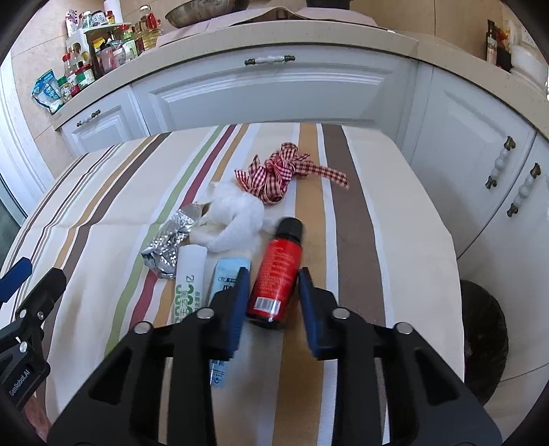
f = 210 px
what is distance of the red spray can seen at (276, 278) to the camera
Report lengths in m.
0.11 metres, roughly.
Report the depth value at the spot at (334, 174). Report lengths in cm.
17 centimetres.
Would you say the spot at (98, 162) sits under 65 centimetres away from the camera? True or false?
True.
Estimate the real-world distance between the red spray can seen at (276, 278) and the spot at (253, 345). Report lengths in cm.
4 centimetres or so.
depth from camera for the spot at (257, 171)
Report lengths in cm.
I'd estimate 17 centimetres.
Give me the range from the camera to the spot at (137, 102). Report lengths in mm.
Depth: 442 millimetres.
